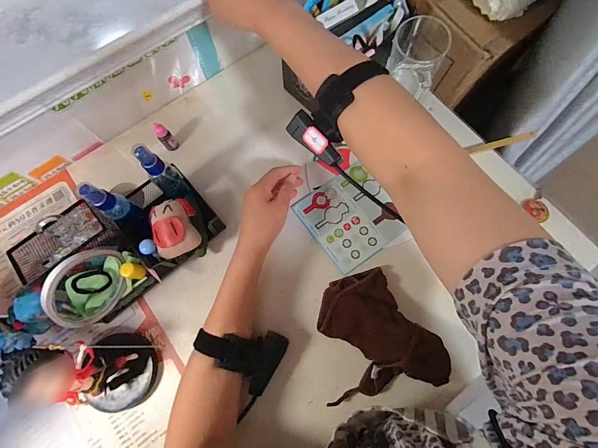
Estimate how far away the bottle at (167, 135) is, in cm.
46.2
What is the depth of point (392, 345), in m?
0.35
